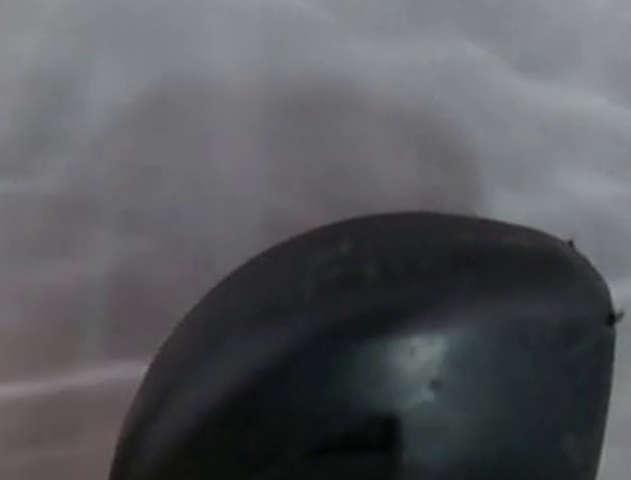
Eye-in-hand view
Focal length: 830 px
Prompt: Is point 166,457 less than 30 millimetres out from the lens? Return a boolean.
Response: False

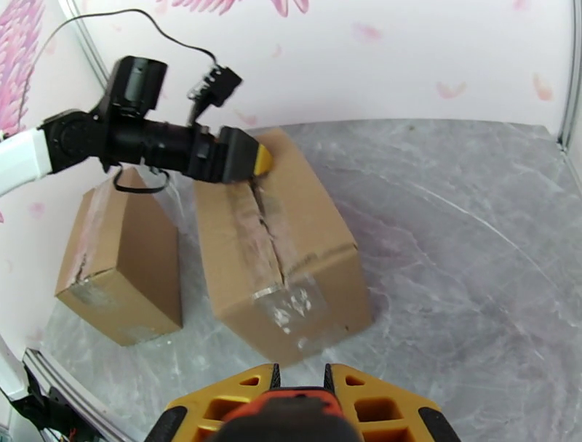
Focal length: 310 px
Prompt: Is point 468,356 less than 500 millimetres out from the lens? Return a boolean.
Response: True

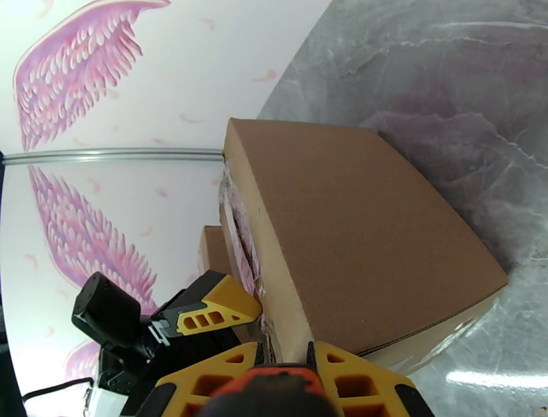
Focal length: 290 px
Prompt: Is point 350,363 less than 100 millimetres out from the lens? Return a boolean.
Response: True

